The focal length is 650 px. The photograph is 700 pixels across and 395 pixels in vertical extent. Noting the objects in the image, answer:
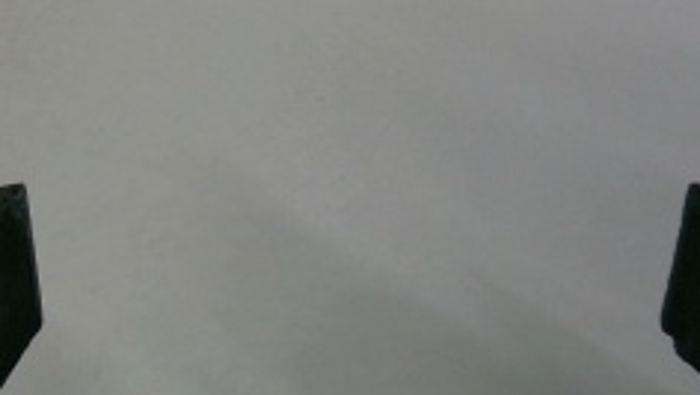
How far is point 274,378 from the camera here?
13.1cm

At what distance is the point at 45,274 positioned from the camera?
0.145 meters

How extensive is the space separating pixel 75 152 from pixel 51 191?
0.47 inches

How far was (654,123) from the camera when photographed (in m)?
0.155

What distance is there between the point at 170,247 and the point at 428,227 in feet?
0.192

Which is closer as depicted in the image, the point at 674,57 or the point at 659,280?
the point at 659,280

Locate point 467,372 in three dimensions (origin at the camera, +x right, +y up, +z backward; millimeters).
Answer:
(22, -34, -129)

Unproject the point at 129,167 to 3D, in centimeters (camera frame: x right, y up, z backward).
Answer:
(-5.6, 0.7, -15.8)

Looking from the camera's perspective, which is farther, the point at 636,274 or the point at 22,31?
the point at 22,31

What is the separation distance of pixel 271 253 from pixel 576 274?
6.4 centimetres

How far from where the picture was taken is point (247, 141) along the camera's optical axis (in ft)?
0.525

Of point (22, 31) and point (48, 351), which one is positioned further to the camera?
point (22, 31)

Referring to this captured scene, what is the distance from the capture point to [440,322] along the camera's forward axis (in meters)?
0.135

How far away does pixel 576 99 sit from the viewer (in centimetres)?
16.0

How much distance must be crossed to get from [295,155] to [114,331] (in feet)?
0.189

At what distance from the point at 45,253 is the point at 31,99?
0.050 metres

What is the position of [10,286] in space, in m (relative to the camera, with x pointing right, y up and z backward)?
(-0.043, -0.011, -0.079)

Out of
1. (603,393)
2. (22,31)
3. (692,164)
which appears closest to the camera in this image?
(603,393)

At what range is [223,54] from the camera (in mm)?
175

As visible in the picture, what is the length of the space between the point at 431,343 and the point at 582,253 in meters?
0.037

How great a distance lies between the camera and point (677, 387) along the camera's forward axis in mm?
126

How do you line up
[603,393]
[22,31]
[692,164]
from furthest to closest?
[22,31]
[692,164]
[603,393]

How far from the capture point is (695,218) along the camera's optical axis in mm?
90
